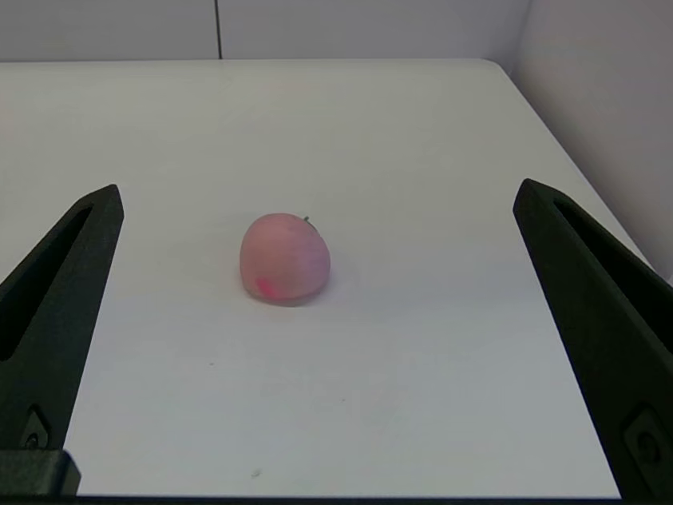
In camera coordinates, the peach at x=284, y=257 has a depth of thirty-four centimetres.
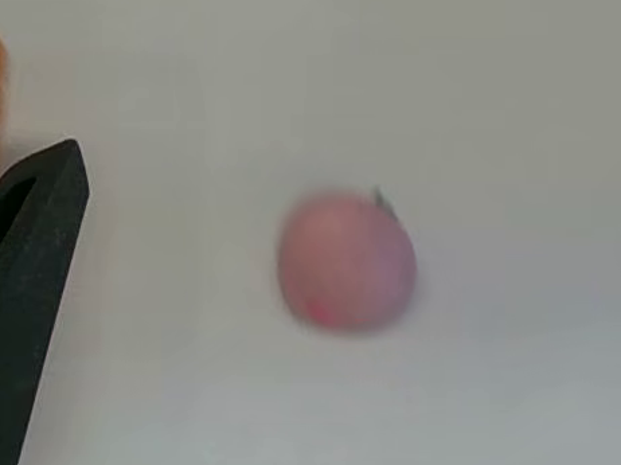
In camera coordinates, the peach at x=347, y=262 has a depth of thirty-eight centimetres.
